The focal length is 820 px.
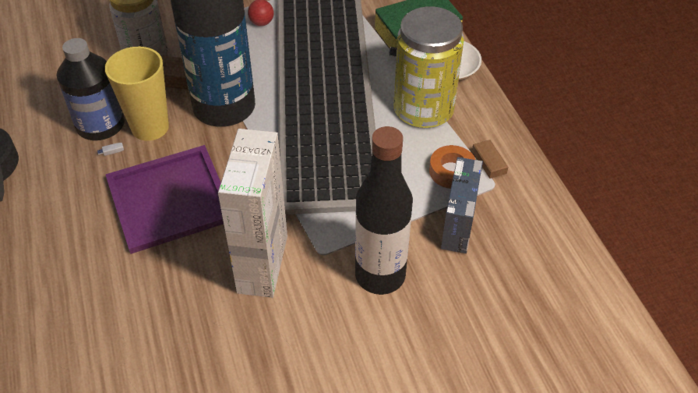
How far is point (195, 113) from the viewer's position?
3.707 ft

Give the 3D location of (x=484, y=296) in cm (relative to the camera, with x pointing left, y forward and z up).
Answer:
(-15.7, 95.0, -11.6)

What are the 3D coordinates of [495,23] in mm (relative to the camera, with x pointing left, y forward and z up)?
(-437, 2456, 516)

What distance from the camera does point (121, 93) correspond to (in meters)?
1.034

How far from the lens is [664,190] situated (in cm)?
203.9

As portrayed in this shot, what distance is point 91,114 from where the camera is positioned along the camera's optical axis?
1072mm

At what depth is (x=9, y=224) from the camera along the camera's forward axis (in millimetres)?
1018

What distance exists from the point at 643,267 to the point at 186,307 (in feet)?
4.212

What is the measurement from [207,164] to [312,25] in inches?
11.99

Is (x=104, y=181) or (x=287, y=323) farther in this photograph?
(x=104, y=181)

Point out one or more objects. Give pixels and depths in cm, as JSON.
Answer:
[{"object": "block", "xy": [490, 159], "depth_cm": 106.4}, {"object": "bottle", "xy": [89, 92], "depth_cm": 104.4}]

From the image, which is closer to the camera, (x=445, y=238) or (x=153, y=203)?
(x=445, y=238)

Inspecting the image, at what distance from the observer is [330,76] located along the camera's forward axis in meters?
1.162

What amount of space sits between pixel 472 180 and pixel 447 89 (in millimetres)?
159

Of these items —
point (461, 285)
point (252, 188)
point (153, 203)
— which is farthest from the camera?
point (153, 203)

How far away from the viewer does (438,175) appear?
1045 mm

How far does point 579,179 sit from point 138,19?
1289mm

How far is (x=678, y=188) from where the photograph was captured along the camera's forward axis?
2.044 m
